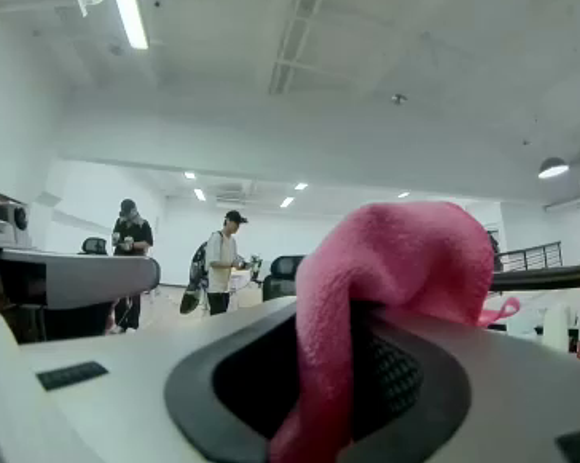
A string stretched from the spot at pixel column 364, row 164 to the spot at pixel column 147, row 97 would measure 316 cm.
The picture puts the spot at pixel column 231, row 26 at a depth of 200 cm.
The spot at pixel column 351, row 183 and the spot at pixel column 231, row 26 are 250 cm apart.
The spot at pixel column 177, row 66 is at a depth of 258 cm.
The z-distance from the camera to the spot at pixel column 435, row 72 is 248 cm.
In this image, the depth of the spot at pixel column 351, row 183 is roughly 323 cm.
